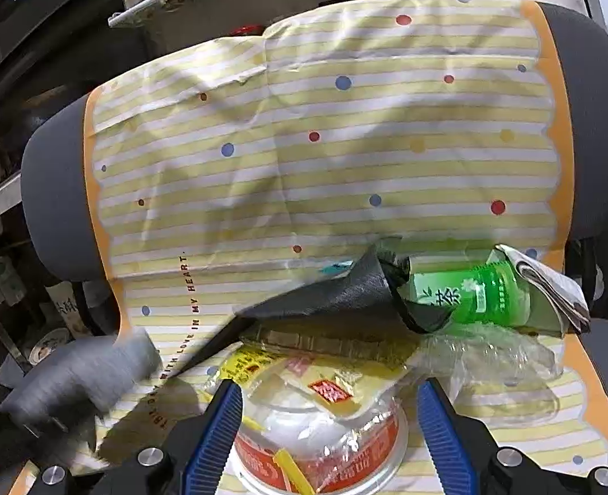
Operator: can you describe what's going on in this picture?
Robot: a pile of used packaging, including a plastic bottle, a round tub and some clear plastic, sits on a striped cloth with colourful dots. the cloth is draped over something dark grey and padded, and gripper fingers reach in from the bottom edge. there's dark clutter in the background.
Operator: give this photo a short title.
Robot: gripper facing a heap of litter
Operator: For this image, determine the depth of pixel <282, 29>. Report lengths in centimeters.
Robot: 31.9 cm
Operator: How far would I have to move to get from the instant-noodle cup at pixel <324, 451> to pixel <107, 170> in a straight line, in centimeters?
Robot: 42.7 cm
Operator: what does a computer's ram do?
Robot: it holds the data and programs the computer is using right now so they can be reached quickly.
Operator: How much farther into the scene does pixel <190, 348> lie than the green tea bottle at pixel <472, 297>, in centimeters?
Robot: 10.4 cm
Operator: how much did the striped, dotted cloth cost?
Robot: there's no way to tell its price from the photo.
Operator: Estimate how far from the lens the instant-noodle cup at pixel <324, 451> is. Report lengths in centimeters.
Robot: 17.5 cm
